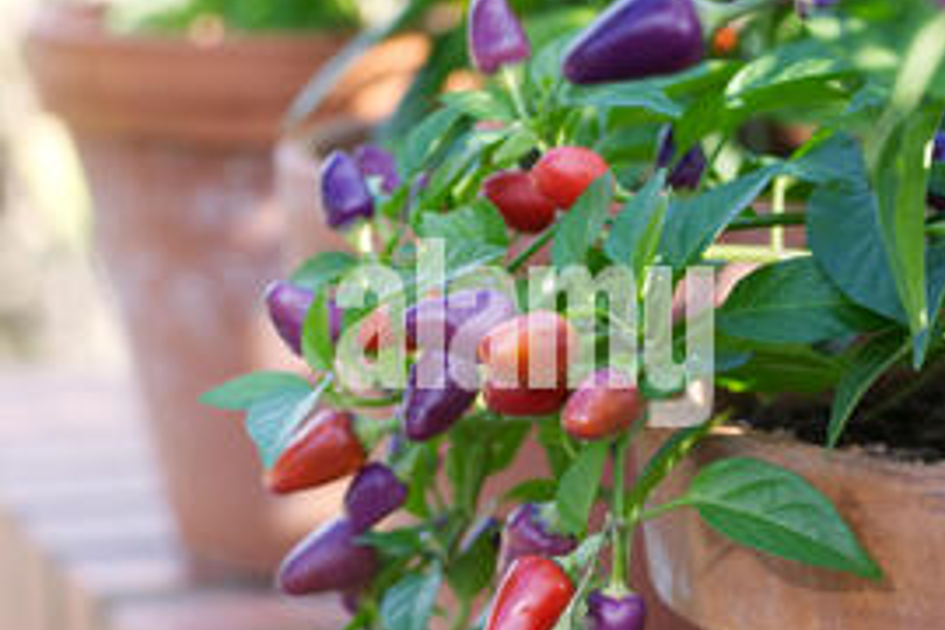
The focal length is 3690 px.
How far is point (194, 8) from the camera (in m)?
1.618
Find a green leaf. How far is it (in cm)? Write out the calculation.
Pixel: (778, 516)
Endpoints: (694, 477), (880, 572)
Size in the image = sqrt((880 - 694)^2 + (572 - 477)^2) = 209 px
Actual size: about 4.7 cm
Distance from the camera = focal length * actual size / size in the image = 3690 * 4.7 / 209 = 83.0 cm
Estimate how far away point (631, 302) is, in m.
0.806
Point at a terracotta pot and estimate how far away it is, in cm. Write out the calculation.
Pixel: (194, 236)
Endpoints: (173, 40), (229, 565)
Size in the image = sqrt((229 - 173)^2 + (565 - 40)^2) = 528 px
Actual size: about 21.5 cm
Distance from the camera = focal length * actual size / size in the image = 3690 * 21.5 / 528 = 150.3 cm
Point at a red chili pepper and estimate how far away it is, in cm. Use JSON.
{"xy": [526, 610], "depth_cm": 80.6}
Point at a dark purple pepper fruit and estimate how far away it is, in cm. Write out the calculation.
Pixel: (638, 40)
Endpoints: (565, 68), (698, 15)
Size in the image = sqrt((698 - 565)^2 + (68 - 15)^2) = 143 px
Actual size: about 2.9 cm
Distance from the camera = focal length * actual size / size in the image = 3690 * 2.9 / 143 = 74.8 cm
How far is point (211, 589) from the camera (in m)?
1.541
